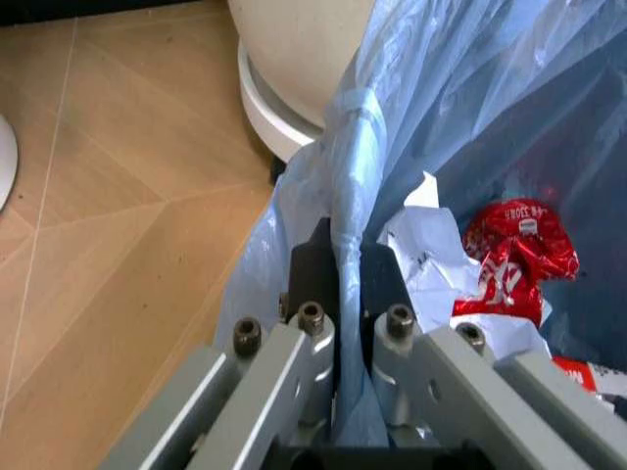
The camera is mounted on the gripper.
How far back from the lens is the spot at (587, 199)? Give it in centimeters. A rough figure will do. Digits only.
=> 20
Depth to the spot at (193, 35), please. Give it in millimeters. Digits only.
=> 723
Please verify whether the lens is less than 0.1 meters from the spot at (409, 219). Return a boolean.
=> False
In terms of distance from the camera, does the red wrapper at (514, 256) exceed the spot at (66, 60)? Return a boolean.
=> False
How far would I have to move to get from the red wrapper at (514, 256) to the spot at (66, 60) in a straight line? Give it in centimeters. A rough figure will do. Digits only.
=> 86
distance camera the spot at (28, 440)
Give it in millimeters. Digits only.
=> 400
